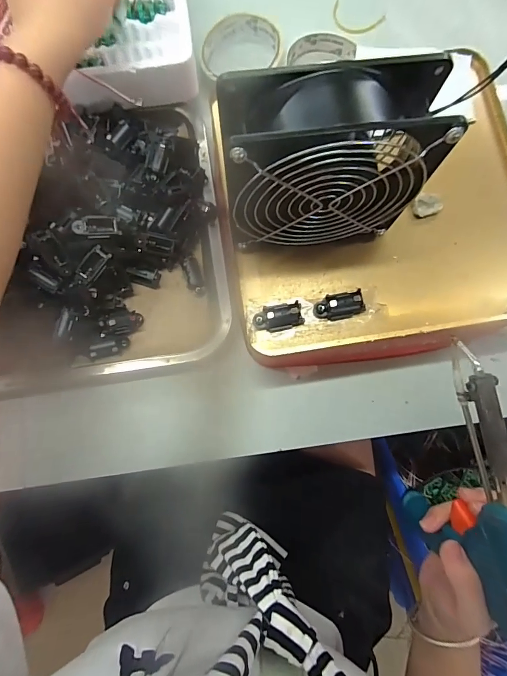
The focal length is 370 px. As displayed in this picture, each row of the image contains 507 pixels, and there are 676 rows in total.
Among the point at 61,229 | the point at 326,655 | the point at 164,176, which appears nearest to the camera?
the point at 326,655

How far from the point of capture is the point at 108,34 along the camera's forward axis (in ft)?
1.136

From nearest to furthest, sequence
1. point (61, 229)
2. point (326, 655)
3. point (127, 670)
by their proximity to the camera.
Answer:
point (127, 670) → point (326, 655) → point (61, 229)

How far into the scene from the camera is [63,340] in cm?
31.3

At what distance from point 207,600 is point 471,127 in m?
0.500

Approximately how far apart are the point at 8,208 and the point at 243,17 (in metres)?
0.327

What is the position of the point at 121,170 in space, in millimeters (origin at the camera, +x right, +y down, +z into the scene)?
(-114, -144, 322)

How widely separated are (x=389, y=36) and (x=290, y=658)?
0.566m

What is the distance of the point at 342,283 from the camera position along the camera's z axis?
0.287 m

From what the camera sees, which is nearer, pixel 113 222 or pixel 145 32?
pixel 113 222

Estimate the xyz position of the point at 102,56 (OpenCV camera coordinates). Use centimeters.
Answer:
(-13.8, -25.7, 34.1)

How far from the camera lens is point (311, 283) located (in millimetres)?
287

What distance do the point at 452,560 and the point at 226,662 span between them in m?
0.166

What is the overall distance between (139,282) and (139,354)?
2.61 inches

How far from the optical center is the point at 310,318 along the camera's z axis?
279 millimetres

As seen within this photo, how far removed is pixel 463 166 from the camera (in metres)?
0.312

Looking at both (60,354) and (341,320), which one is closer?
(341,320)

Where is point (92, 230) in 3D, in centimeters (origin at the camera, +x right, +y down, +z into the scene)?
(-13.3, -8.9, 31.0)

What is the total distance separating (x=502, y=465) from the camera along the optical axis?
0.746 ft

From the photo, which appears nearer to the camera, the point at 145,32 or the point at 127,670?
the point at 127,670

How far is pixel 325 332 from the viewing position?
279 mm

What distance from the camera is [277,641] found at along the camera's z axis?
266mm
